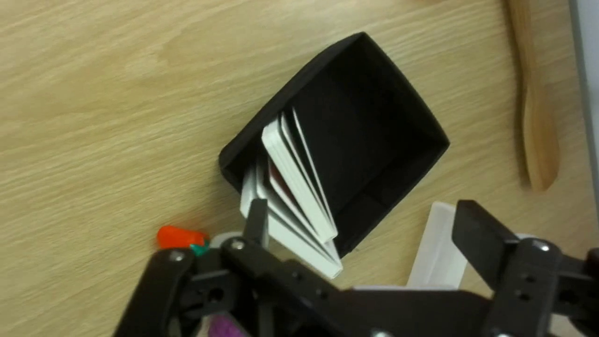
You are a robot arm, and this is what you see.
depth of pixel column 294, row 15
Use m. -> About 0.319 m.
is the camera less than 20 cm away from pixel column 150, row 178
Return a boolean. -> False
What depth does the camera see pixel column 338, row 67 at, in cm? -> About 33.0 cm.
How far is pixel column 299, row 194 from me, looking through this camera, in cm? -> About 23.7 cm.
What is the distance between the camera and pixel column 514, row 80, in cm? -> About 39.1 cm.
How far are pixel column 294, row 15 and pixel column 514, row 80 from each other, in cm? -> About 26.2 cm.
